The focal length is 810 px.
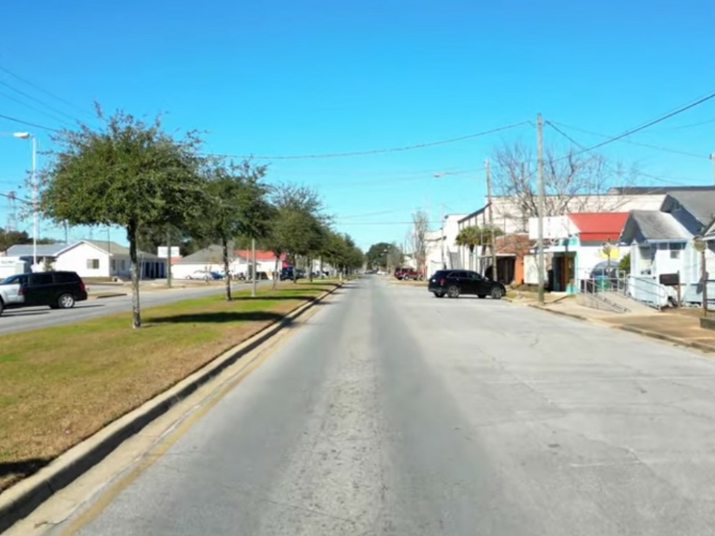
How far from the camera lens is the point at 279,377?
13.1m

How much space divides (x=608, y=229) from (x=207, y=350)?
36208 millimetres

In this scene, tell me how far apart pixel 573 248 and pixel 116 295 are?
28.6 metres

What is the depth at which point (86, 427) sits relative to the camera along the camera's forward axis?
8.18 m

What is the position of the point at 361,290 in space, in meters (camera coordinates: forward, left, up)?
(59.03, -0.32, -1.65)

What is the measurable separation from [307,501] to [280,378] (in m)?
6.90

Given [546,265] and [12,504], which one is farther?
[546,265]

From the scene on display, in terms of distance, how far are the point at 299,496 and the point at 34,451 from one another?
97.8 inches

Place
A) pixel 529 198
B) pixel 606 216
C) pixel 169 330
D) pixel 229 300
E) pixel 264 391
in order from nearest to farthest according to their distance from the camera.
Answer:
pixel 264 391 → pixel 169 330 → pixel 229 300 → pixel 606 216 → pixel 529 198

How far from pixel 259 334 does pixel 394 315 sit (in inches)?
397

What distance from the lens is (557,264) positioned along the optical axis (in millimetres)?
53566

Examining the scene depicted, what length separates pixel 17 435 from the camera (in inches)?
302

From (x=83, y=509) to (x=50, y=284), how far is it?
105 ft

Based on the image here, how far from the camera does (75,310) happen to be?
111 feet

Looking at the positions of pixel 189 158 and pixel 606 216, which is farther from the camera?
pixel 606 216

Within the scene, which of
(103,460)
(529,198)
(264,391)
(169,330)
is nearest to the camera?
(103,460)

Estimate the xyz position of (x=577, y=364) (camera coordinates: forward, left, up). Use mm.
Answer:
(14989, -4043, -1766)

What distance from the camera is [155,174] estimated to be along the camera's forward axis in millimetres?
19742

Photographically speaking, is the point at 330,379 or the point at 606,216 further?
the point at 606,216

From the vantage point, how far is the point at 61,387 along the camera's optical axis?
1075 centimetres

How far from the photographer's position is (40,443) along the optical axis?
7412 millimetres

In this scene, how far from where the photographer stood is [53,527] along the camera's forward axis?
5595mm

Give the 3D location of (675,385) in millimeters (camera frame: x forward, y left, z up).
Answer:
(12321, -4805, -1771)
